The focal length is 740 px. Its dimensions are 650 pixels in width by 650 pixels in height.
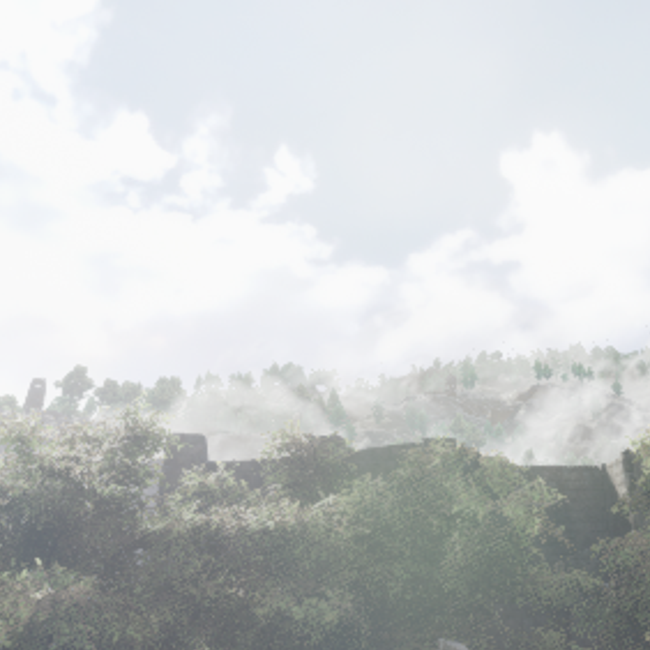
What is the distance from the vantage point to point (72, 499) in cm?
1695

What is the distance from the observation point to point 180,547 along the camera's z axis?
17.4 meters

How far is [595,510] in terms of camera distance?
37.4 metres

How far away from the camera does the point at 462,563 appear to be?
1701cm

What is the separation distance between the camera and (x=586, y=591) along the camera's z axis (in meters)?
21.2

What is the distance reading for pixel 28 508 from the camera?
55.4 ft

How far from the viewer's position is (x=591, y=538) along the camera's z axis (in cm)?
3706
